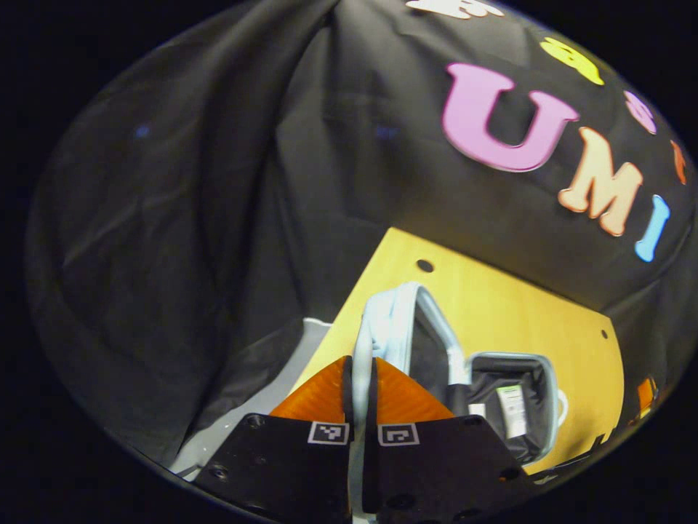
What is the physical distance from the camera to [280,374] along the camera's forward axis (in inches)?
35.25

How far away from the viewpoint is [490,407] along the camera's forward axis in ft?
0.90

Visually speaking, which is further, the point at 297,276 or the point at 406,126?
the point at 297,276

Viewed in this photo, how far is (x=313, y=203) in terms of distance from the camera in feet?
2.28

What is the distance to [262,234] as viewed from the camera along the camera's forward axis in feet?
2.17

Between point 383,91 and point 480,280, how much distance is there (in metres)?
0.64

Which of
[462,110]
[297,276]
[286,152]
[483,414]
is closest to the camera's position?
[483,414]

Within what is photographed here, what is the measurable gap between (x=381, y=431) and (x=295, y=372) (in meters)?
1.02

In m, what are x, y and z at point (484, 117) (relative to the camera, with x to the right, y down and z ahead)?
(0.312, -0.394, 0.379)

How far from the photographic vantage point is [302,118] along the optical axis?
1.672ft

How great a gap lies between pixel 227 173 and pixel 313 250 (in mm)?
449

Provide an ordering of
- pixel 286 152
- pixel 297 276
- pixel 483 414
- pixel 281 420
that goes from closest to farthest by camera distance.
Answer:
pixel 281 420
pixel 483 414
pixel 286 152
pixel 297 276

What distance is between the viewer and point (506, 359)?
314mm

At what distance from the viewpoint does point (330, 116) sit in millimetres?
520

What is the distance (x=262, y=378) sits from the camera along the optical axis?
821 millimetres

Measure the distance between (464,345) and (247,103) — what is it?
746 millimetres

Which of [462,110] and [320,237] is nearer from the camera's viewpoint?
[462,110]

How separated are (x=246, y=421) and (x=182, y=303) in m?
0.48

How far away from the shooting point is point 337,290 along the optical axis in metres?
0.93

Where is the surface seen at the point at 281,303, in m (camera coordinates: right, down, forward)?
(-0.261, 0.178, 0.860)

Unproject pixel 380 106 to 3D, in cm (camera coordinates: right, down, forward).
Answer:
(7.3, -45.7, 47.2)

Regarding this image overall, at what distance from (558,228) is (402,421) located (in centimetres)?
73.0

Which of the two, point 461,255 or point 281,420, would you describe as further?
point 461,255
